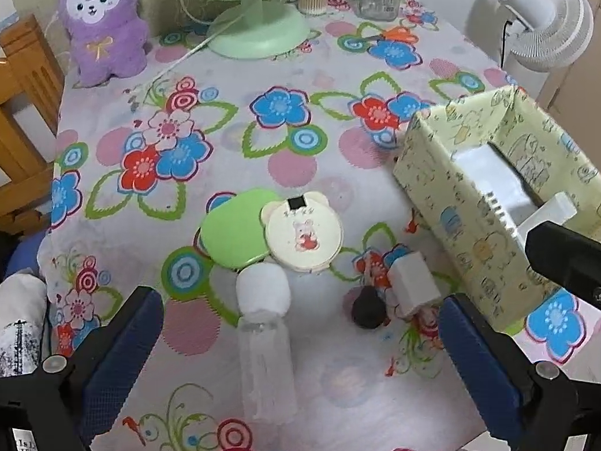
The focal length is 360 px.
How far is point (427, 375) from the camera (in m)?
0.266
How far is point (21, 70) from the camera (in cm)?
44.2
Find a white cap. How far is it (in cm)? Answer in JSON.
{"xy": [264, 287], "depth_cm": 29.9}
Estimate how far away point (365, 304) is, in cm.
30.2
